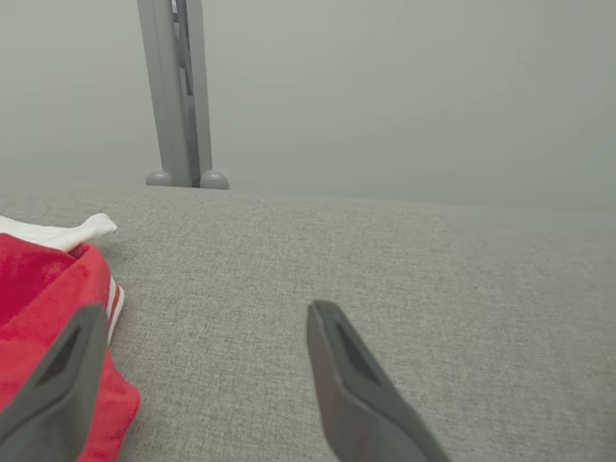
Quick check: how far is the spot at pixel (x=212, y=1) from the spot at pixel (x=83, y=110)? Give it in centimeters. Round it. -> 22 cm
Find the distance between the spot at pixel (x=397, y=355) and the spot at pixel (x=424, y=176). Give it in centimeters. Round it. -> 44 cm
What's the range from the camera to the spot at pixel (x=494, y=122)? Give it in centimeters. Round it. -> 59 cm
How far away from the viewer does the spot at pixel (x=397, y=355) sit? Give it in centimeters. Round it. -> 22 cm
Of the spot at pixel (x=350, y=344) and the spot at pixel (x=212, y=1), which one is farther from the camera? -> the spot at pixel (x=212, y=1)
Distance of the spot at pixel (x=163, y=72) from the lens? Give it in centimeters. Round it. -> 59 cm
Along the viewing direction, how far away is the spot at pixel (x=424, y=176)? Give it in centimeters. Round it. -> 64 cm
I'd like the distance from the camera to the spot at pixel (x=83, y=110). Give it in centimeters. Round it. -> 62 cm
